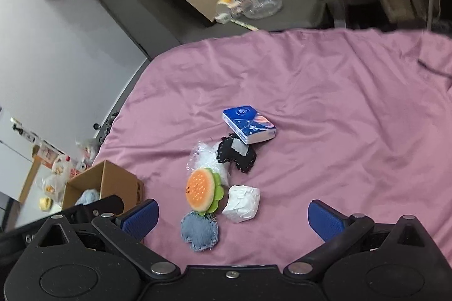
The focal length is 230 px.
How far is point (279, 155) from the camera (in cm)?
31.8
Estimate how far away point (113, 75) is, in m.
1.424
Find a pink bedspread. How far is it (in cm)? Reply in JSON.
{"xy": [335, 101], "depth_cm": 31.0}
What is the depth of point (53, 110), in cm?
111.0
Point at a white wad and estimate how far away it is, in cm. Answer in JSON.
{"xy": [241, 203], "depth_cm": 27.4}
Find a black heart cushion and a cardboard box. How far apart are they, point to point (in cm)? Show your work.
Black heart cushion: pixel (238, 156), depth ≈ 32.4 cm
Cardboard box: pixel (118, 181), depth ≈ 35.5 cm
Offset in the image plane ≈ 20.4 cm
Depth offset = 35.5 − 32.4 = 3.1 cm
Total distance = √(offset in the image plane² + depth offset²) = √(20.4² + 3.1²) = 20.6 cm
